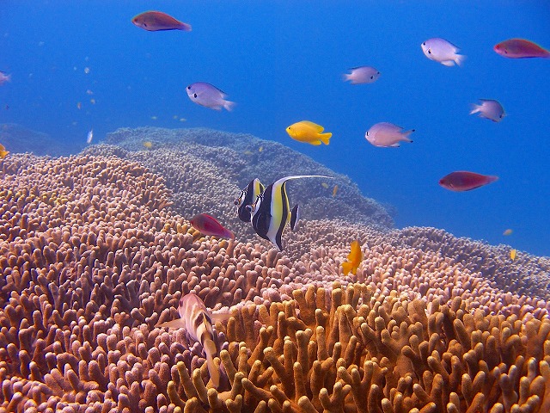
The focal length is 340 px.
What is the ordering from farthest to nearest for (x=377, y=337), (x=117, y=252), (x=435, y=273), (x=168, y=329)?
(x=435, y=273) > (x=117, y=252) > (x=168, y=329) > (x=377, y=337)

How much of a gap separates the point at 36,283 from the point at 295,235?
4.08 metres

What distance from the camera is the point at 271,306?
2422mm

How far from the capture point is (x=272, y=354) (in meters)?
1.82

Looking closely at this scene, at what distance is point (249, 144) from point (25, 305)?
45.5ft

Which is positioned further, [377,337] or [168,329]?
[168,329]

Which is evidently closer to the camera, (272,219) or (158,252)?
(272,219)

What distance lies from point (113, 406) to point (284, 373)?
3.80 ft

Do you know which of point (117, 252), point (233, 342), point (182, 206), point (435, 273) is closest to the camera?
point (233, 342)

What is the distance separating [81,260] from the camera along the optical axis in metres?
3.42

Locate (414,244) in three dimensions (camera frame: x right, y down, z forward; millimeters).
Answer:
(3134, 858, 7523)

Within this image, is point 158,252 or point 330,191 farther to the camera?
point 330,191

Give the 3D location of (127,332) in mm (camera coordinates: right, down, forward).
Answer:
(-1214, 1037, 2762)

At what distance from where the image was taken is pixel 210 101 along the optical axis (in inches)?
273

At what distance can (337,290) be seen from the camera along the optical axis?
7.54 ft

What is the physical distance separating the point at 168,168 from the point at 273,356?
775 centimetres

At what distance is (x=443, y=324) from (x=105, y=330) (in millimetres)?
2634

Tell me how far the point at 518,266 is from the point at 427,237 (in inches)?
85.0

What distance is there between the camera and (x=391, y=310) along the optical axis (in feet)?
8.68

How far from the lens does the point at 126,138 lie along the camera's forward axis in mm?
17000

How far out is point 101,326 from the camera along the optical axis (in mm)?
2764

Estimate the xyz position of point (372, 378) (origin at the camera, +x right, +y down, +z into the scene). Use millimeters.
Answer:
(555, 976, 1909)

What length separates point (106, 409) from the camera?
2125 mm
